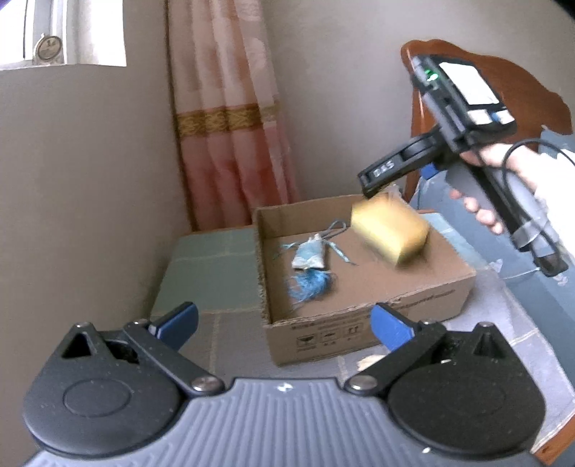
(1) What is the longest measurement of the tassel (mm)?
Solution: Roughly 61 mm at its longest.
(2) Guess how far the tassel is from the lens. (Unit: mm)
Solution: It's about 343 mm away.
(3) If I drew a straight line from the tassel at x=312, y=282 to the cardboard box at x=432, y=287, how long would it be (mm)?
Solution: Looks like 152 mm.
